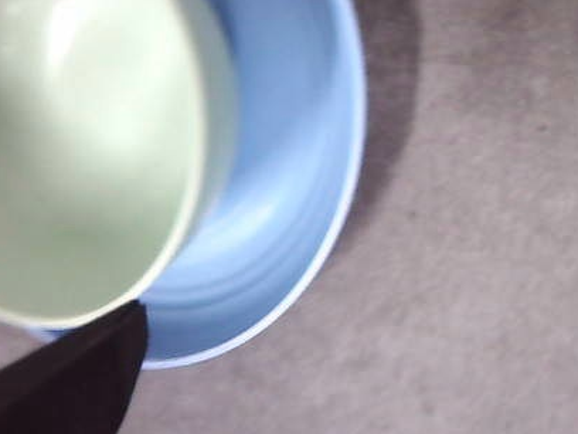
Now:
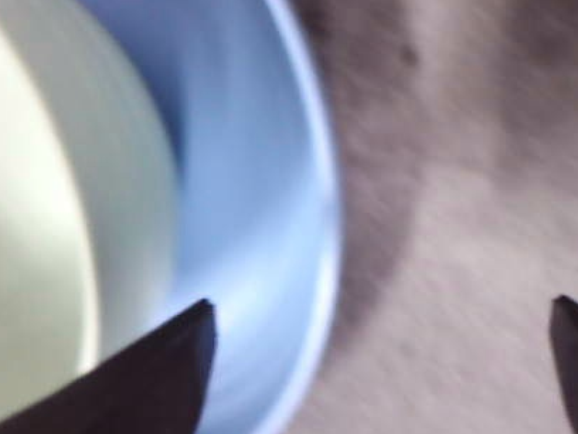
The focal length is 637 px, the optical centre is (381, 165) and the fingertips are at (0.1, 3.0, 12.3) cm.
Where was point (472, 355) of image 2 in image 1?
[462, 209]
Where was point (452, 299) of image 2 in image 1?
[445, 166]
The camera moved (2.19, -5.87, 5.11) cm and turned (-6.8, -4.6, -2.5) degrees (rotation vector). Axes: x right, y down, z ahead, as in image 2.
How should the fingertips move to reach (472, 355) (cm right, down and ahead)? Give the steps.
In image 1: (462, 209)
Lens distortion: small
Corrected for the turn = (462, 209) rotated by (6.8, 4.6, 2.5) degrees = (514, 138)
Shift in y = 138 − 355 = -217 px
Pixels from centre = 138 − 165 = -27 px
Depth = (focal length × move down − pixels from centre × move ahead) ÷ shift = (637 × (-5.87) − (-27) × 5.11) ÷ (-217) = (-3739.19 − (-137.97)) ÷ (-217) = -3601.22 ÷ (-217) = 16.6 cm
Right of the camera = (x − centre x) × depth ÷ focal length = (472 − 381) × 16.6 ÷ 637 = 2.4 cm
Down from the camera = (y − centre y) × depth ÷ focal length = (355 − 165) × 16.6 ÷ 637 = 5.0 cm
From the fingertips = (right, down, depth) − fingertips = (2.4, 5.0, 16.6) − (0.1, 3.0, 12.3) = (2.3, 2.0, 4.3) cm
Is that point where the fingertips would close? no
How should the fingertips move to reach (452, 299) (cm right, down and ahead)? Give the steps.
In image 1: (445, 166)
Lens distortion: small
Corrected for the turn = (445, 166) rotated by (6.8, 4.6, 2.5) degrees = (499, 94)
Shift in y = 94 − 299 = -205 px
Pixels from centre = 94 − 165 = -71 px
Depth = (focal length × move down − pixels from centre × move ahead) ÷ shift = (637 × (-5.87) − (-71) × 5.11) ÷ (-205) = (-3739.19 − (-362.81)) ÷ (-205) = -3376.38 ÷ (-205) = 16.5 cm
Right of the camera = (x − centre x) × depth ÷ focal length = (452 − 381) × 16.5 ÷ 637 = 1.8 cm
Down from the camera = (y − centre y) × depth ÷ focal length = (299 − 165) × 16.5 ÷ 637 = 3.5 cm
From the fingertips = (right, down, depth) − fingertips = (1.8, 3.5, 16.5) − (0.1, 3.0, 12.3) = (1.7, 0.5, 4.2) cm
Is that point where the fingertips would close? no
